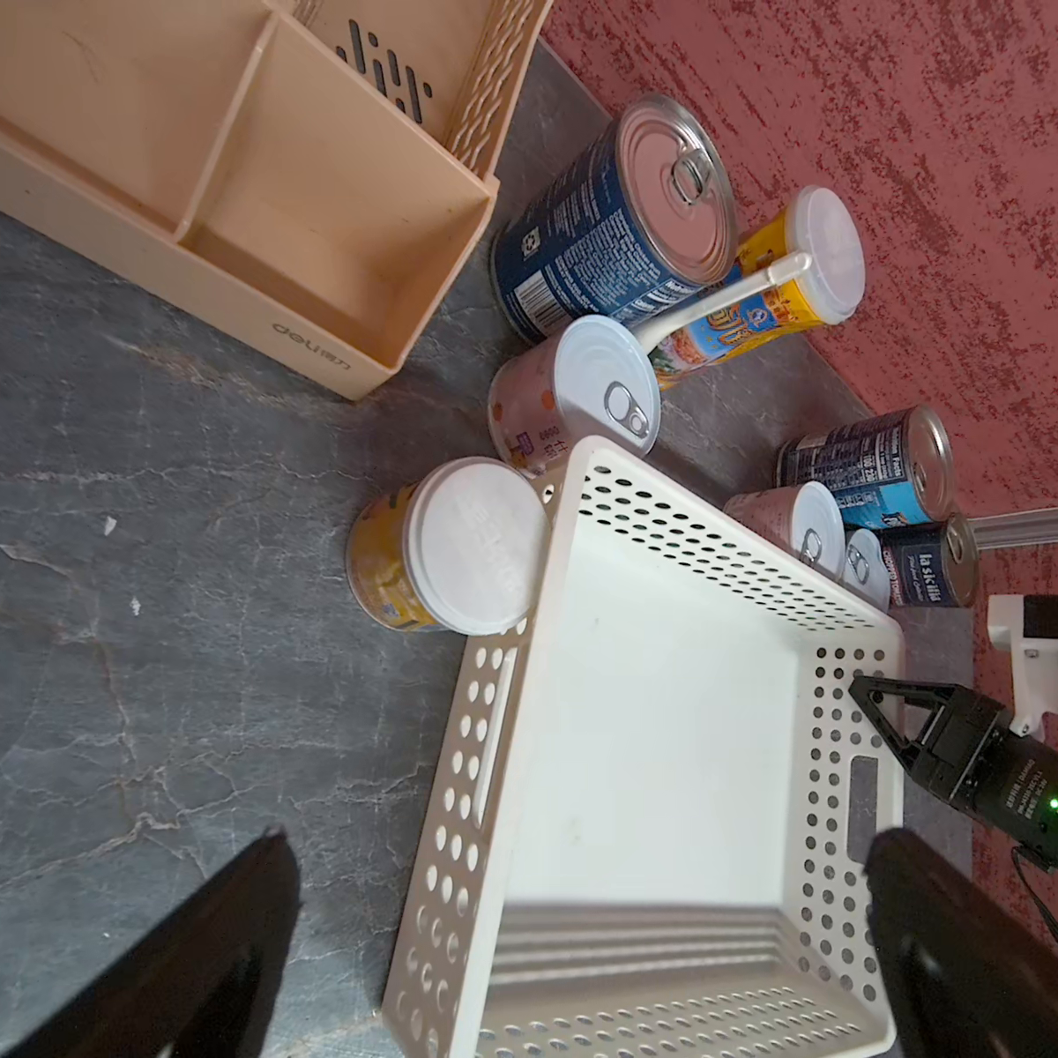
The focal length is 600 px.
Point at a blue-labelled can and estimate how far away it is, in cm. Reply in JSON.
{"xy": [620, 240], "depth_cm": 27.9}
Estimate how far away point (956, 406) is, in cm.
66.6
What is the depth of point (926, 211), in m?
0.474
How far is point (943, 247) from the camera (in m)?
0.499
